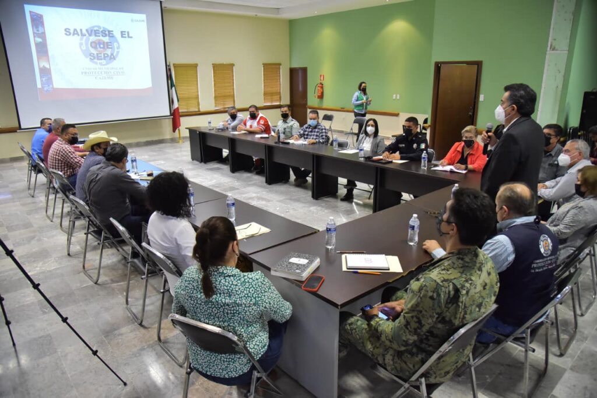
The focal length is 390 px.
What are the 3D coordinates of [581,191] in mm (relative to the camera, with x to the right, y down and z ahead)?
(1924, -52, 2672)

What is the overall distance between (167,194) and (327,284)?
1081 millimetres

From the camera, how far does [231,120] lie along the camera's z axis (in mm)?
7977

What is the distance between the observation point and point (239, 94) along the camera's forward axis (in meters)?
11.6

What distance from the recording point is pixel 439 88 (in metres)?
8.06

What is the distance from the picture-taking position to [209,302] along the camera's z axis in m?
1.62

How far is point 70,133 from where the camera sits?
477 cm

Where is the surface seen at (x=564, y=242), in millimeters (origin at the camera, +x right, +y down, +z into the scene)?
(1853, 300, 2736)

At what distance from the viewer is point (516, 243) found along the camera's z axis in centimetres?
195

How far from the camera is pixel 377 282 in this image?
2031 mm

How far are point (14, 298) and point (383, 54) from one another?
9.14m

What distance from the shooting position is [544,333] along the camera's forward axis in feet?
8.84

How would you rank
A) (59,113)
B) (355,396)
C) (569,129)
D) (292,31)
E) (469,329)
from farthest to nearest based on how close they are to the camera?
(292,31) → (59,113) → (569,129) → (355,396) → (469,329)

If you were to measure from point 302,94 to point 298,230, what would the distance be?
10221 millimetres

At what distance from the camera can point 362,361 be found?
2.42 m

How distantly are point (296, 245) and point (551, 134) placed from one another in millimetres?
3072

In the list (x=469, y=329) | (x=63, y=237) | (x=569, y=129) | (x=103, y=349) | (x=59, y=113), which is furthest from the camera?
(x=59, y=113)

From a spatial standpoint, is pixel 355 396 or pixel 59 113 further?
pixel 59 113

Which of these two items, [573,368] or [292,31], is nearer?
[573,368]

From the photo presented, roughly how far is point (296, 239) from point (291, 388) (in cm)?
91

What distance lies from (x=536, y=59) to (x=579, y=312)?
5.05m

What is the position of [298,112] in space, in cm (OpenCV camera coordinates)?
(1, -280, 1277)

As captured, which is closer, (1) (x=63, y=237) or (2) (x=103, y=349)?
(2) (x=103, y=349)
